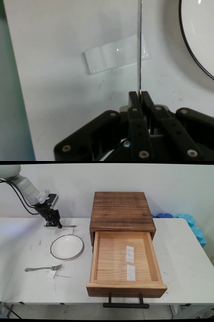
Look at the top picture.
Which one is less deep in the scene, pixel (x=180, y=64) or pixel (x=137, y=113)?

Pixel (x=137, y=113)

Which one is less deep in the scene, pixel (x=30, y=121) or pixel (x=189, y=64)?

Pixel (x=189, y=64)

Which one is less deep in the scene, pixel (x=88, y=30) or pixel (x=184, y=132)?

Pixel (x=184, y=132)

From where this photo was taken, how far away is the small white rest block at (x=113, y=58), in metres?

About 0.247 metres

how far away is pixel (x=195, y=9) from the camera in this shot
Answer in metres.

About 0.226 metres

Please give distance of pixel (x=180, y=64) from the small white rest block at (x=113, y=58). Answer in metres.

About 0.081 metres

